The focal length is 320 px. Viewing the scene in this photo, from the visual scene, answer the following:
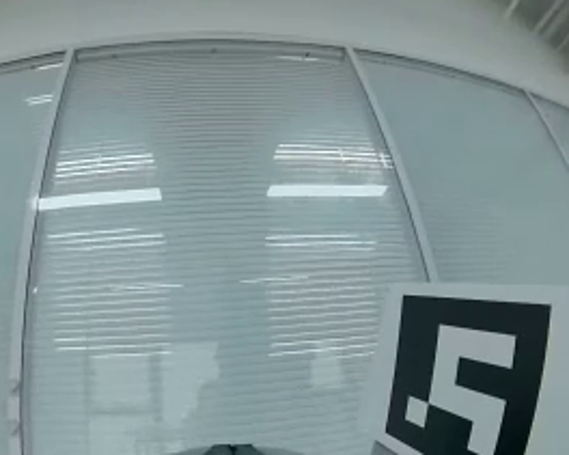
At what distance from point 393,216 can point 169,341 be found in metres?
0.730

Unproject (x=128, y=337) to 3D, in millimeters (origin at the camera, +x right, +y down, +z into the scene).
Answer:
(-365, 253, 677)

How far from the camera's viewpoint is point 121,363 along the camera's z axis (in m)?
0.647

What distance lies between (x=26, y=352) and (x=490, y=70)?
7.500 ft

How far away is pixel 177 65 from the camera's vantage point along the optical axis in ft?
3.680

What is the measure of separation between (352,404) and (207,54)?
4.127 feet

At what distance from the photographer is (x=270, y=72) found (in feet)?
3.892

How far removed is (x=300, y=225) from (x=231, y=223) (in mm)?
190

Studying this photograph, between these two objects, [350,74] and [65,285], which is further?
[350,74]

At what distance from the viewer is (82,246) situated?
0.750 metres

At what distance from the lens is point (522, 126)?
56.46 inches

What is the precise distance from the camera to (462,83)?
1.449m

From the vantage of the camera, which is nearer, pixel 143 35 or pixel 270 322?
pixel 270 322

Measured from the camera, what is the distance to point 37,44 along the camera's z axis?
105.3 centimetres

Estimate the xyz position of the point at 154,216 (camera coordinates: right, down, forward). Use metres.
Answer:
(-0.345, -0.036, 0.831)

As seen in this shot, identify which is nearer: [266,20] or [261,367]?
[261,367]

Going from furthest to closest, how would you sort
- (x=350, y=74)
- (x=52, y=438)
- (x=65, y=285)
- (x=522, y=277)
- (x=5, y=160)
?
1. (x=350, y=74)
2. (x=522, y=277)
3. (x=5, y=160)
4. (x=65, y=285)
5. (x=52, y=438)

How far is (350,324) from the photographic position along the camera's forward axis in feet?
2.659

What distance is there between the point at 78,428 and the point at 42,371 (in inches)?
6.43

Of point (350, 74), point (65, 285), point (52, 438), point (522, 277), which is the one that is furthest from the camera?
point (350, 74)

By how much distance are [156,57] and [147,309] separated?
952 millimetres

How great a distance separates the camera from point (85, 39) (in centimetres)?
109.0

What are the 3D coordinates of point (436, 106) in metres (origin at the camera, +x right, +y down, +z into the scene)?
(0.620, -0.501, 1.301)
